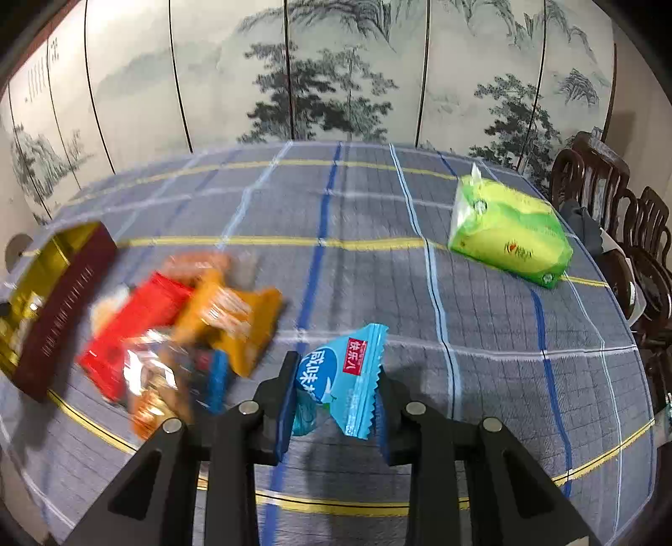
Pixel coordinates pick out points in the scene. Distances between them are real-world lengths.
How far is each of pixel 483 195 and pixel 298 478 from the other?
0.914 feet

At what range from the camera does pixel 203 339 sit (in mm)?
155

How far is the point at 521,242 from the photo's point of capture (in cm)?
19.2

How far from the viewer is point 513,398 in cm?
14.1

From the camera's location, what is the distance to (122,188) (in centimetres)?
41.5

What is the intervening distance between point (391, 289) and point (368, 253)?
0.047 m

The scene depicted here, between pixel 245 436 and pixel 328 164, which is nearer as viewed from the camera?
pixel 245 436

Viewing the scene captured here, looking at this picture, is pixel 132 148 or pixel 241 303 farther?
pixel 132 148

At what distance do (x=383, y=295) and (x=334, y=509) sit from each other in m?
0.159

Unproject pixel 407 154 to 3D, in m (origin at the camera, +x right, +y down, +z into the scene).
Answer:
(0.147, -0.262, 0.433)

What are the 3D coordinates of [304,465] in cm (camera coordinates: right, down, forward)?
(-1.5, 10.0, 12.3)

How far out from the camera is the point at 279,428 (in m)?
0.070

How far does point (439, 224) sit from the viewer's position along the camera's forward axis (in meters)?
0.274

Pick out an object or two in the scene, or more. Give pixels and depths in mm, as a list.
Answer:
- table (504, 336): 175 mm
- green tissue pack (508, 239): 197 mm
- blue packet (342, 378): 95 mm

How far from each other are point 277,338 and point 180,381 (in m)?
0.076

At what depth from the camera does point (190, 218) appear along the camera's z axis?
291 mm

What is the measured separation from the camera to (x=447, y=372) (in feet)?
0.517

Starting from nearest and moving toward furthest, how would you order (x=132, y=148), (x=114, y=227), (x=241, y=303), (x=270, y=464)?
(x=270, y=464), (x=241, y=303), (x=114, y=227), (x=132, y=148)
